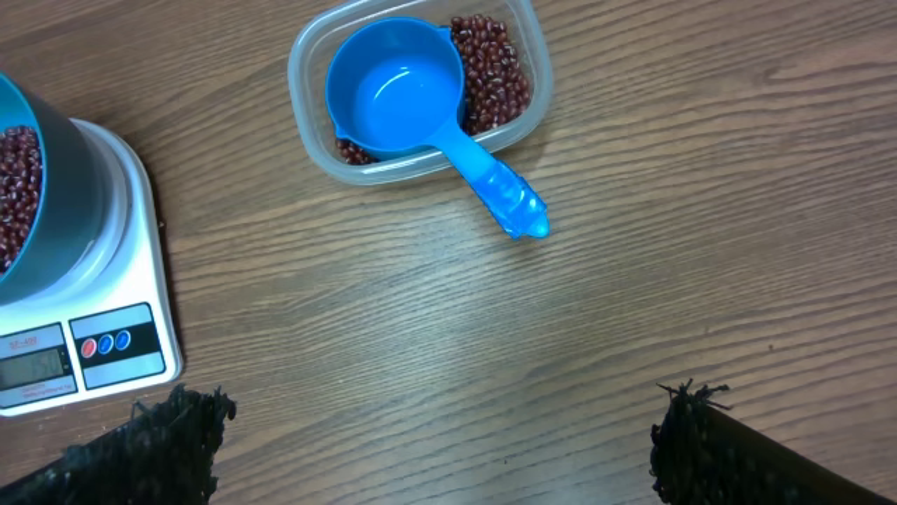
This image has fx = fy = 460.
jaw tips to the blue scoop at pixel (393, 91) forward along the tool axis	26.5 cm
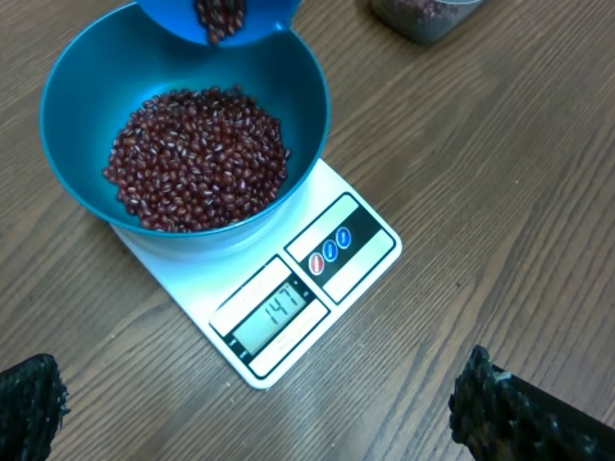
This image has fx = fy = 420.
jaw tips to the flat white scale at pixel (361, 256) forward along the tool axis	19.6 cm
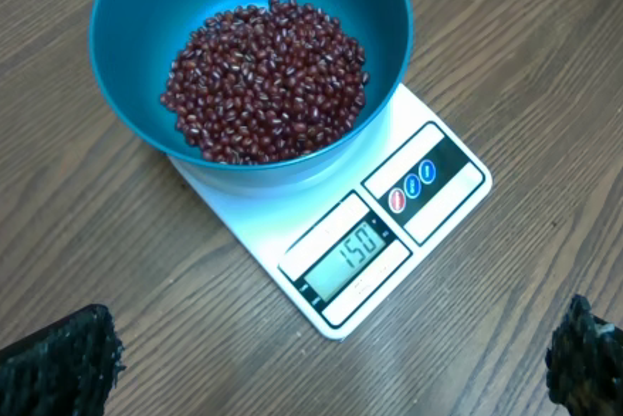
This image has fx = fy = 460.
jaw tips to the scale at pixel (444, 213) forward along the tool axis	18.8 cm
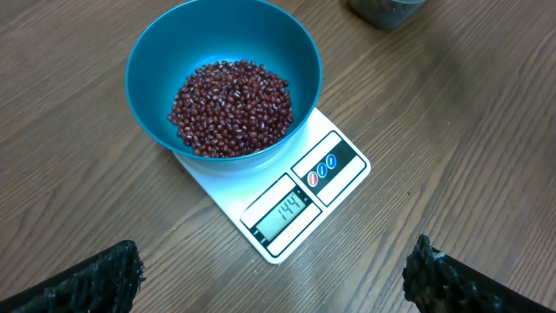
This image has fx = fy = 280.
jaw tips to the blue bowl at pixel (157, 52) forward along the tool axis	21.2 cm
